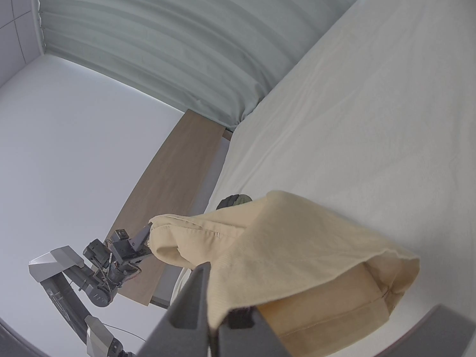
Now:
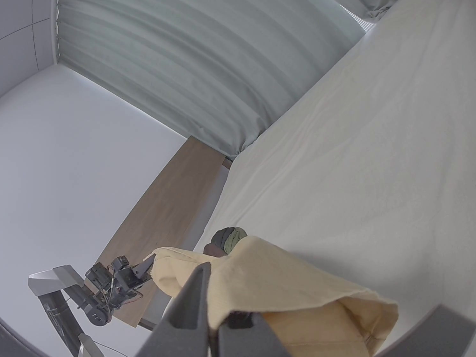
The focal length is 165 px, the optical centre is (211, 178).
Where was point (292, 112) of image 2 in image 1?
[292, 75]
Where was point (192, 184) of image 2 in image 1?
[193, 157]
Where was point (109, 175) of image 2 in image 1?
[108, 156]
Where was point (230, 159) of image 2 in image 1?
[230, 130]
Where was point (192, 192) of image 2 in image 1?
[194, 166]
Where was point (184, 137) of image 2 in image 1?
[181, 111]
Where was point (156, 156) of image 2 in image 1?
[155, 133]
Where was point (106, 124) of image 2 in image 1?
[100, 106]
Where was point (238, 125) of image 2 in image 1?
[236, 94]
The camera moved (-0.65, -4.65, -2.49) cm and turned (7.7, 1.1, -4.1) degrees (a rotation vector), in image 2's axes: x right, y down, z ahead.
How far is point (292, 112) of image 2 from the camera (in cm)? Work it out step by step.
Match in image 1: (292, 75)
Lens distortion: too large to triangulate
Depth by eye ≈ 91.0 cm
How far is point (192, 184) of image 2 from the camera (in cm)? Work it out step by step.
Match in image 1: (193, 157)
Lens distortion: small
With the camera's turn undone = (193, 157) rotated by (-7.7, -1.1, 4.1) degrees = (191, 178)
Parallax in y = 178 - 184 = -6 px, too small to triangulate
Depth by eye ≈ 129.8 cm
